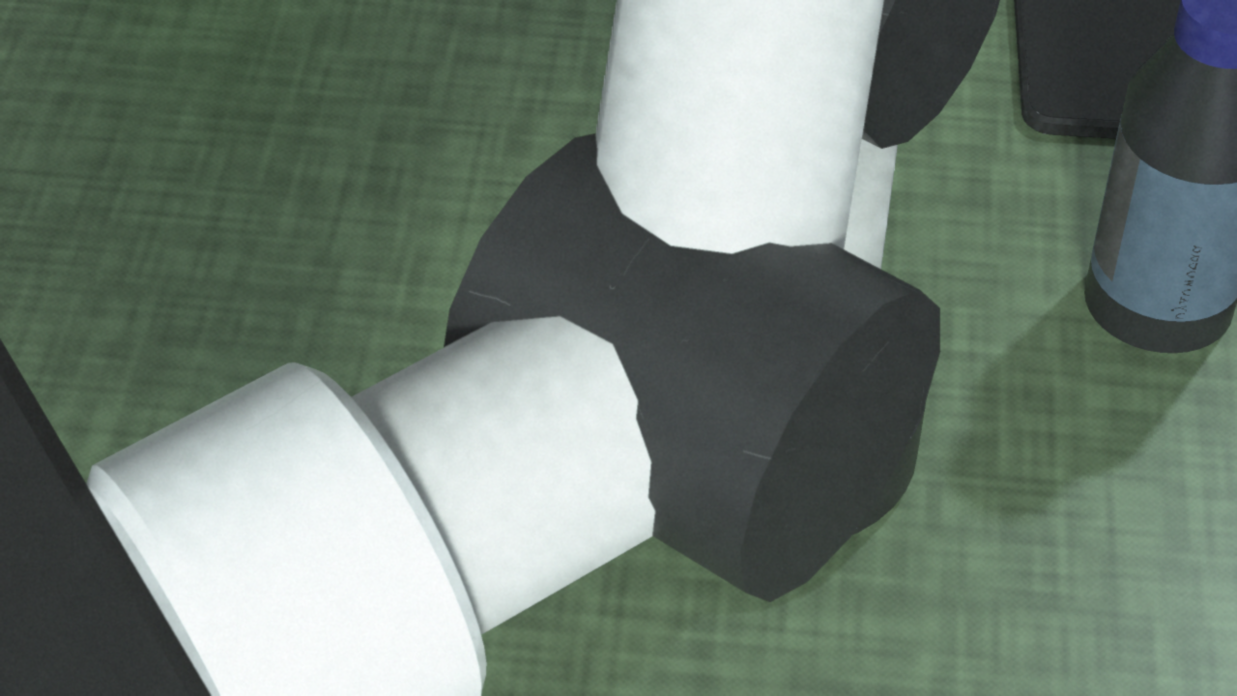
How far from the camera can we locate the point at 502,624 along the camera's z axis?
2.452 feet

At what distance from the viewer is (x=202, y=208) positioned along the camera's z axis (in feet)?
2.858

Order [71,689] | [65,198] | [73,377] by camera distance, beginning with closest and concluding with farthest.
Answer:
[71,689]
[73,377]
[65,198]

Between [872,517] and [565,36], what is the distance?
0.259 metres

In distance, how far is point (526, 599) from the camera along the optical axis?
0.483 metres

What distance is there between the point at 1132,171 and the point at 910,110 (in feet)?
0.516

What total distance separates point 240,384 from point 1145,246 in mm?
293

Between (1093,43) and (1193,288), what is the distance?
15.3 cm

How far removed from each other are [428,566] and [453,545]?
0.047 ft

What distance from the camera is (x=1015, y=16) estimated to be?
953 mm

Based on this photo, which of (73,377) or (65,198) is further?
(65,198)

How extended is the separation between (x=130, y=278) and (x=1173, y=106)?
0.345 m

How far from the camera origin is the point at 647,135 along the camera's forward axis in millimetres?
488

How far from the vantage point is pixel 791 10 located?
1.587ft

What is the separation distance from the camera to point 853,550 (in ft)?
2.528

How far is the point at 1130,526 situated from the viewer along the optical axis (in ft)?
2.558

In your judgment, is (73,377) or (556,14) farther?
(556,14)

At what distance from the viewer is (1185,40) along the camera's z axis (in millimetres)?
762

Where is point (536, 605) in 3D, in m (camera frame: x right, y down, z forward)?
(-0.024, 0.077, 0.753)

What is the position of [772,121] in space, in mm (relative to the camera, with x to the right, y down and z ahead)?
(30, -43, 484)

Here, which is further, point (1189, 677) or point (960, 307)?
point (960, 307)

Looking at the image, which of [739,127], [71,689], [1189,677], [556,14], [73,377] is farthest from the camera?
[556,14]

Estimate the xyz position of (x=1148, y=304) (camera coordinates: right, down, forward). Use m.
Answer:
(0.172, -0.014, 0.820)
